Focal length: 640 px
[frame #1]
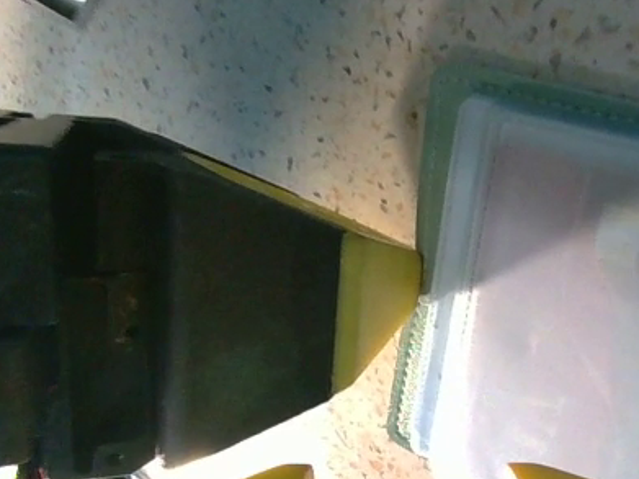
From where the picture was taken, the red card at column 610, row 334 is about twelve centimetres away.
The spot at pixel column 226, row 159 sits twenty-one centimetres from the camera.
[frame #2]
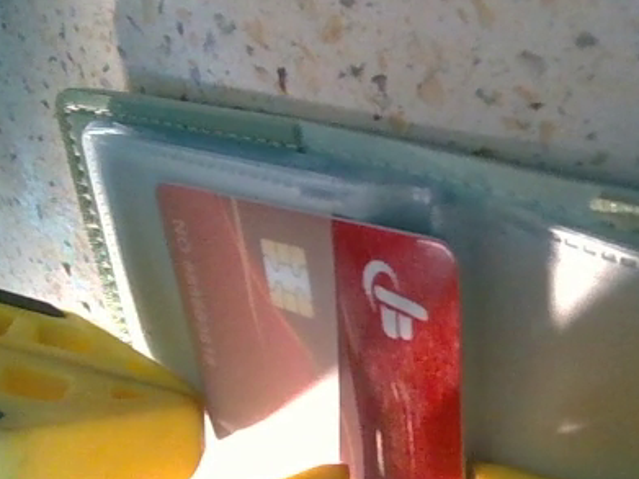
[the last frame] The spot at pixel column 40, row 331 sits thirteen centimetres from the camera.
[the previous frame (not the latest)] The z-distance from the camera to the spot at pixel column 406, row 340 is seventeen centimetres.
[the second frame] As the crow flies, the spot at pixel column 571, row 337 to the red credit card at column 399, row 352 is two centimetres.
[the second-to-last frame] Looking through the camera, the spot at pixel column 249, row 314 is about twelve centimetres away.
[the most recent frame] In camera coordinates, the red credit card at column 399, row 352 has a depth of eight centimetres.
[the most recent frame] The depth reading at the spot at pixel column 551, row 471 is eight centimetres.
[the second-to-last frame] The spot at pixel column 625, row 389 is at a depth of twelve centimetres.
